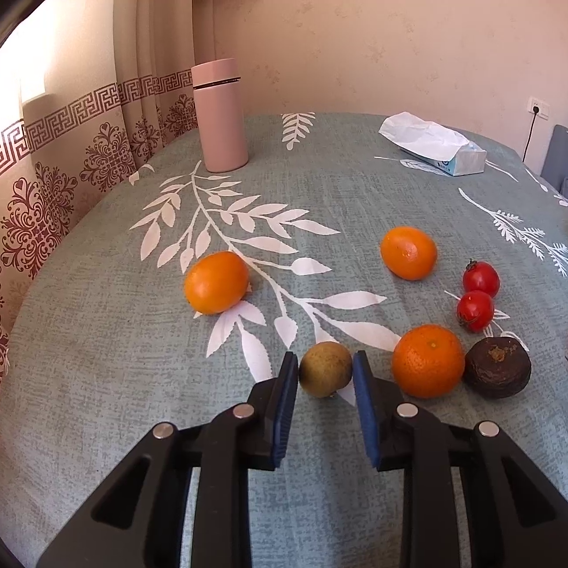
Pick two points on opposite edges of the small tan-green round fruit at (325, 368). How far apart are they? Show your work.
Physical size ≈ 2.7 cm
Opposite edges: (325, 341), (325, 397)
Apparent size = 397 - 341 = 56 px
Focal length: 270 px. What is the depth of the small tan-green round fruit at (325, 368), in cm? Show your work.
Depth = focal length · physical size / apparent size = 270 · 2.7 / 56 = 13.0 cm
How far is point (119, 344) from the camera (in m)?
0.144
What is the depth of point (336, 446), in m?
0.115
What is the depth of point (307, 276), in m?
0.194
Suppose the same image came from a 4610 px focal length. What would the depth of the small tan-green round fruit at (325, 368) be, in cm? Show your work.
Depth = focal length · physical size / apparent size = 4610 · 2.7 / 56 = 222.3 cm
